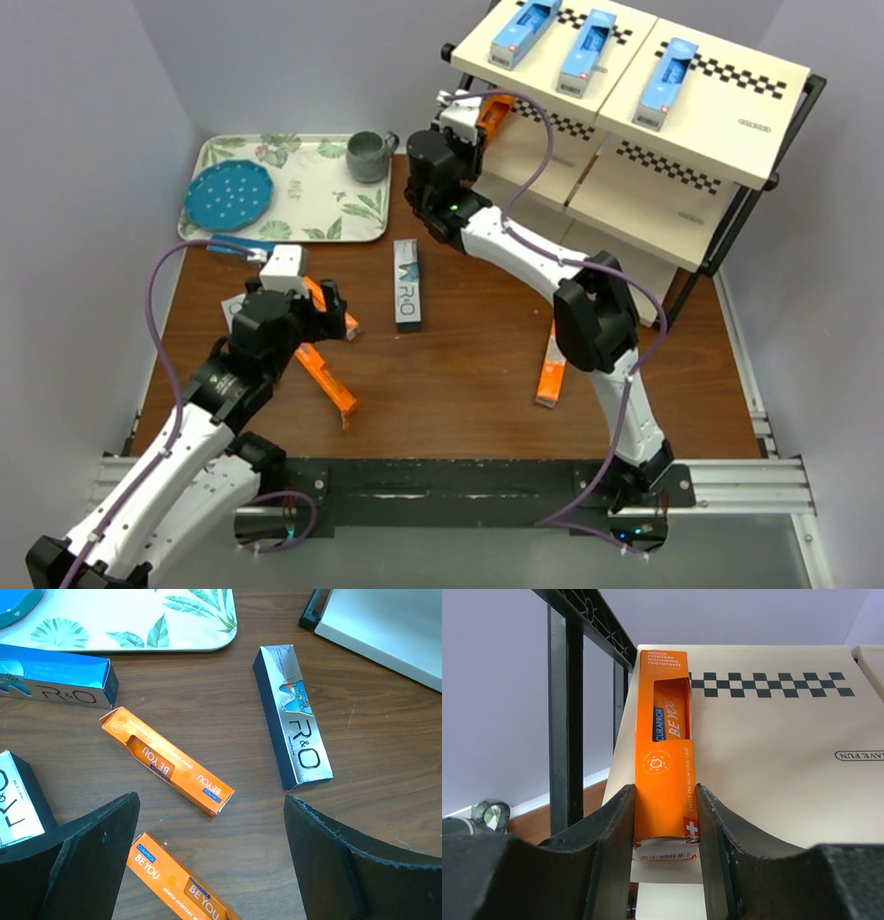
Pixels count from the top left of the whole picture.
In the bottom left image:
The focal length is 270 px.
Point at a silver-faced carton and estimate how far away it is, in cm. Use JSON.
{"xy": [294, 720], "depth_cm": 32.3}
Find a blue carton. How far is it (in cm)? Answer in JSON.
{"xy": [54, 681], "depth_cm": 28.9}
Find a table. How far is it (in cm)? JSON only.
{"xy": [387, 762], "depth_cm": 36.8}
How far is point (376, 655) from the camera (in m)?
0.41
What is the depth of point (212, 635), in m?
0.39
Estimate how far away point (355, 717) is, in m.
0.38
